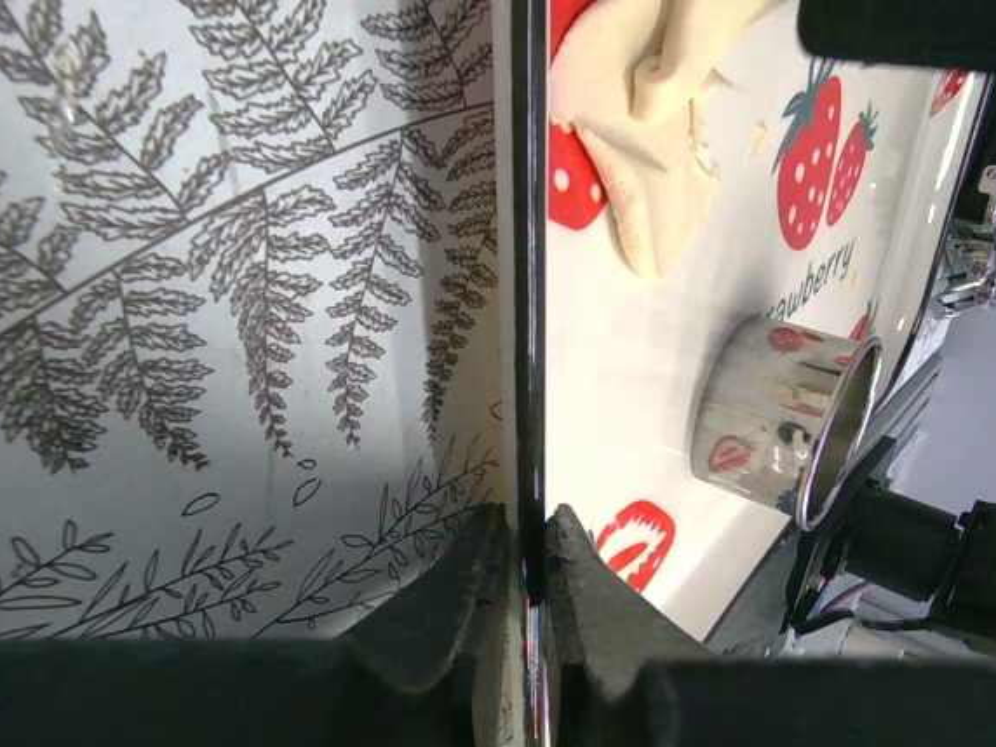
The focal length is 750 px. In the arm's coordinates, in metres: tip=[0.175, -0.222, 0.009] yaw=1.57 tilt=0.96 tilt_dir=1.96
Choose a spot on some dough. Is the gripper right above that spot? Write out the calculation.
Dough: pixel (643, 148)
Going straight down, the gripper lands at: (503, 511)
Offset right in the image ≈ 0.039 m
Offset up in the image ≈ 0.065 m
Image right, in the arm's axes = (cos(yaw), sin(yaw)) = (cos(1.57), sin(1.57)) = (0.001, 1.000)
Image up, in the arm's axes = (-sin(yaw), cos(yaw)) = (-1.000, 0.001)
Move = offset right × image right + offset up × image up = 0.039 × (0.001, 1.000) + 0.065 × (-1.000, 0.001) = (-0.065, 0.039) m
Goal = tip + move = (0.175, -0.222) + (-0.065, 0.039) = (0.110, -0.183) m
Distance to move = √((-0.065)² + 0.039²) = 0.076 m
Lined up (within 0.02 m)? 0.076 ≥ 0.02, so no
